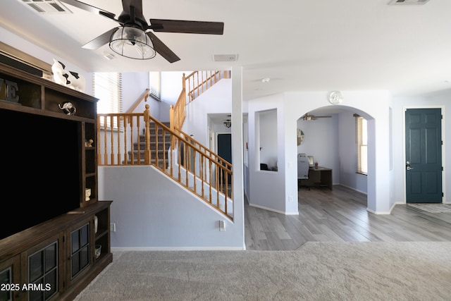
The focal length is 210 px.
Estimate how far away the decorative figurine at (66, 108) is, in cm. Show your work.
Endpoints: (59, 108), (76, 108)
Physical size ≈ 18.2 cm
Size in pixels = 76 − 59 = 17 px
Depth = focal length × physical size ÷ size in pixels = 210 × 18.2 ÷ 17 = 224.8 cm
